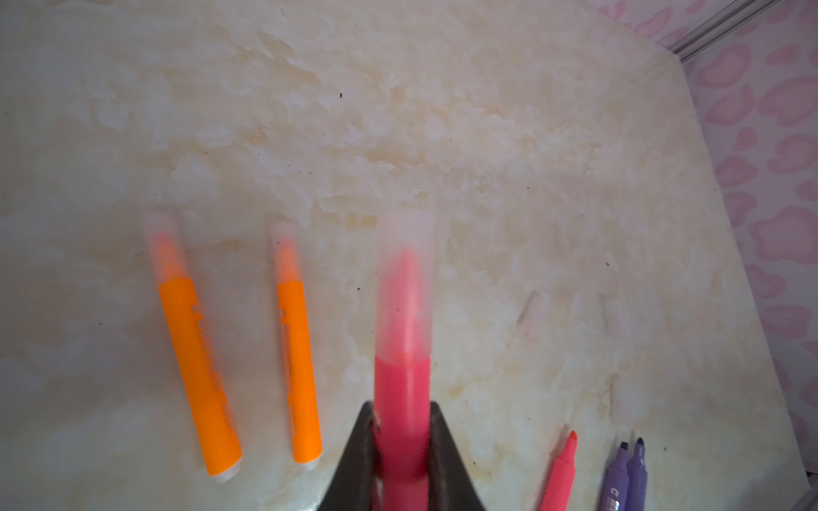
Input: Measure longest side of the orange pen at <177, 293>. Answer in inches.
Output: ~5.5 inches
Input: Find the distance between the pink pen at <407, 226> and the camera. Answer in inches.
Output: ~8.8 inches
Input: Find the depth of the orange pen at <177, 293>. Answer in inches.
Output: ~5.9 inches
